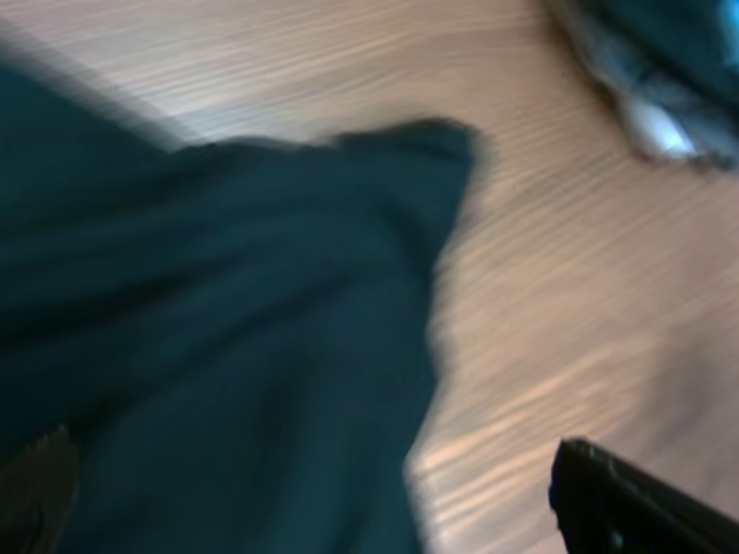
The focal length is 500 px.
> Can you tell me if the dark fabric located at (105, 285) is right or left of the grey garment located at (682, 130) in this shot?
left
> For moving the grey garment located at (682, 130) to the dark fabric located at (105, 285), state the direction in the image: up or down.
down
